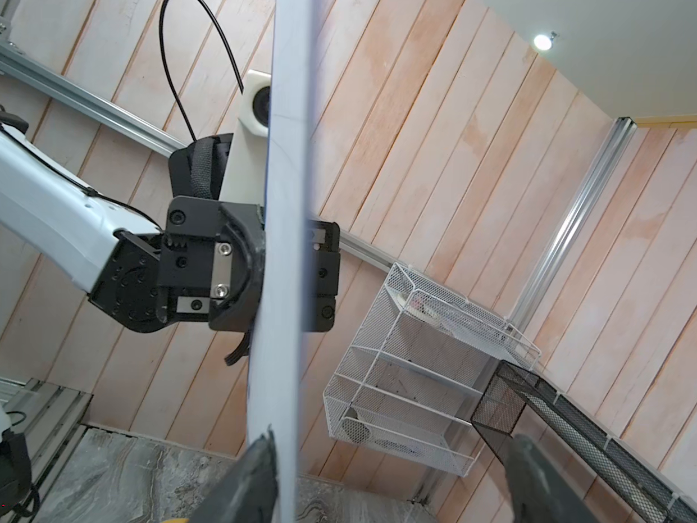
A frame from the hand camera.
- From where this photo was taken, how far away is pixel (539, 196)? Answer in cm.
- I'd estimate 78.4 centimetres.
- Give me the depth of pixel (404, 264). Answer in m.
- 0.731 metres, roughly.
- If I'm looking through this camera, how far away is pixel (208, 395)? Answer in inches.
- 29.3 inches, roughly.
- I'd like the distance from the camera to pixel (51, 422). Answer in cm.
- The camera is 62.0 centimetres from pixel (51, 422).
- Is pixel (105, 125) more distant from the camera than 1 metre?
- Nope
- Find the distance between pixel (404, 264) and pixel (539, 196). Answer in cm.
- Roughly 34.6 centimetres.
